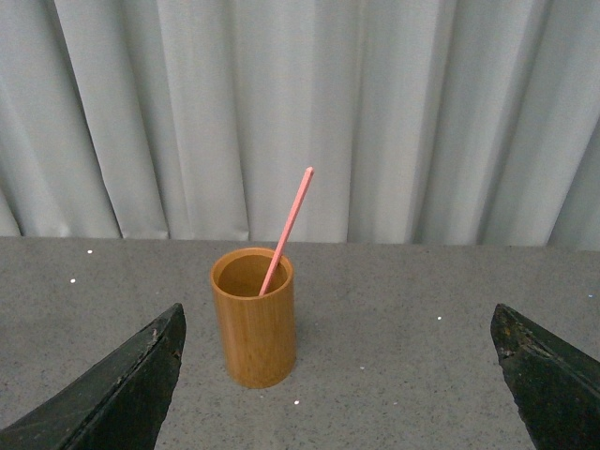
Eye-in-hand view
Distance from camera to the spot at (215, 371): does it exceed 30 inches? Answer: no
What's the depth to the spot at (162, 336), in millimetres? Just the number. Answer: 84
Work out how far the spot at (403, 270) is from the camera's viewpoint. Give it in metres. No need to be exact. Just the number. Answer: 0.58
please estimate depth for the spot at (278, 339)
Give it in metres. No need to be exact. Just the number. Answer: 0.37
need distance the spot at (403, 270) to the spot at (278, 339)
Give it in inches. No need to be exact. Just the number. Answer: 11
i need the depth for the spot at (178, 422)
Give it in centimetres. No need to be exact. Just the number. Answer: 37
